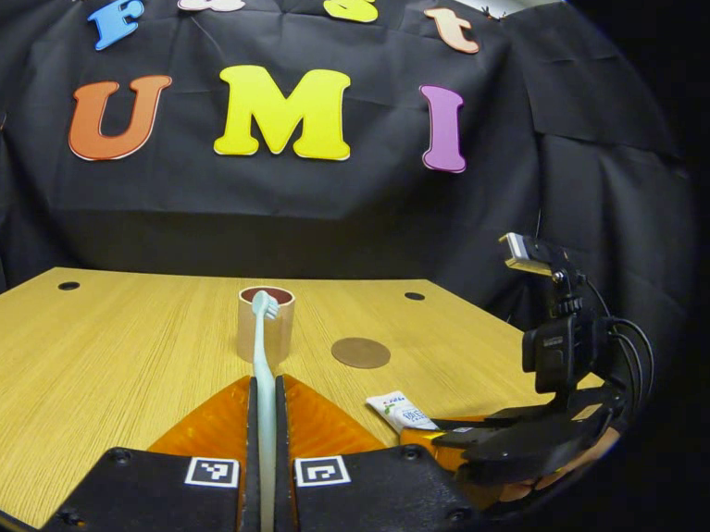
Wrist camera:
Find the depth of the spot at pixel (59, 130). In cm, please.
36.6 cm
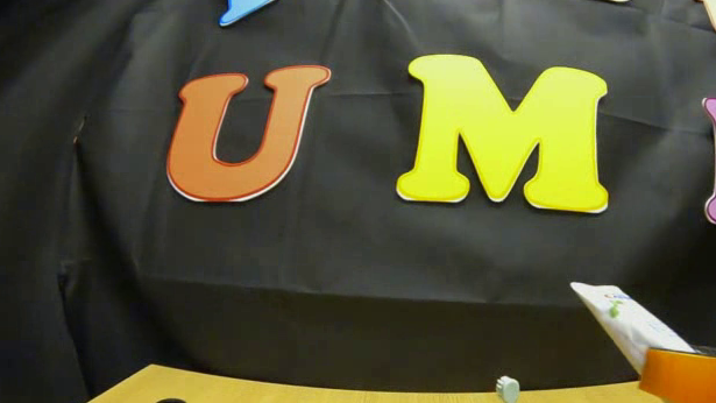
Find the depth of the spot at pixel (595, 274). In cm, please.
44.7 cm
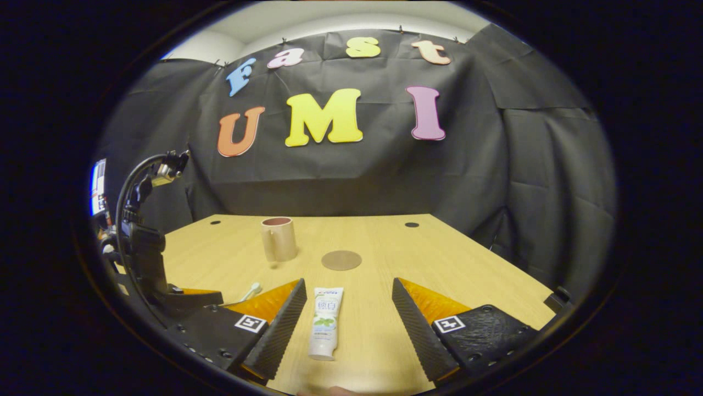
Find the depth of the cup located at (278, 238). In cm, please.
36.5 cm
